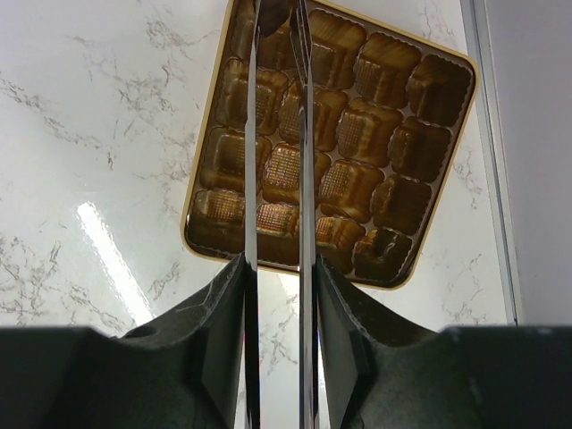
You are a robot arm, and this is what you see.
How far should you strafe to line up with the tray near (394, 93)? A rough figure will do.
3 inches to the right
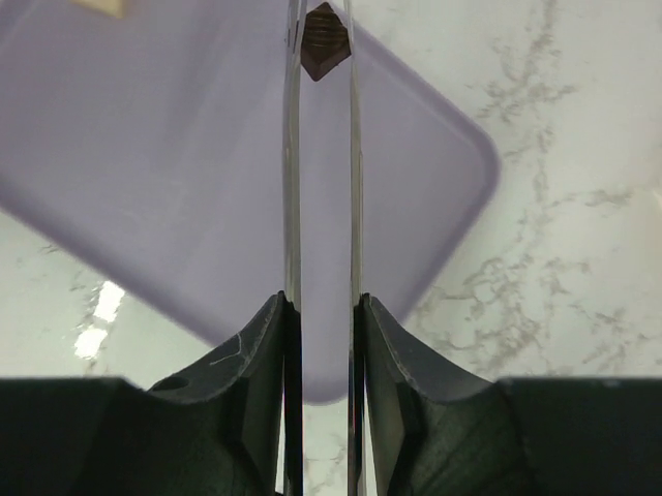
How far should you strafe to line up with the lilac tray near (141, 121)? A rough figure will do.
4 inches to the left
